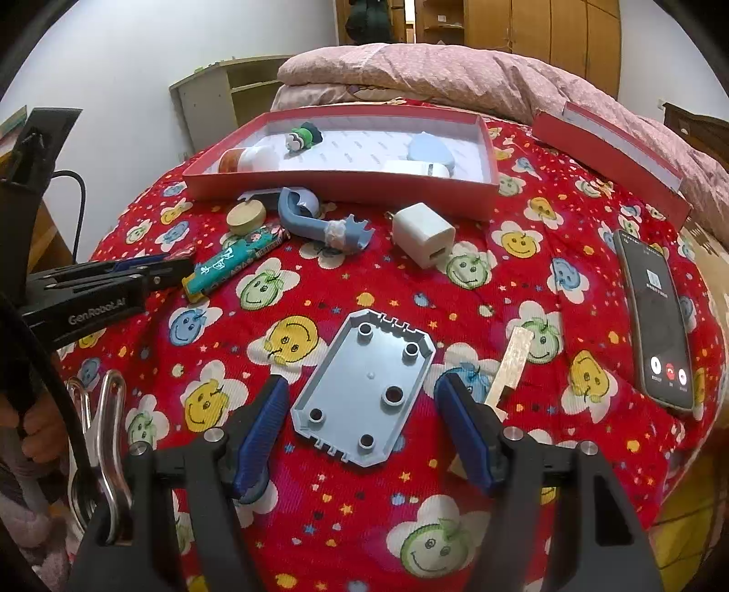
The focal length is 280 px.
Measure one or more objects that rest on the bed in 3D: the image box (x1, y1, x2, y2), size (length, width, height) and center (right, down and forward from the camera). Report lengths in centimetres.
white power adapter: [392, 203, 455, 269]; [3.0, 2.7, 2.3]; [3.4, -3.3, 16.0] cm

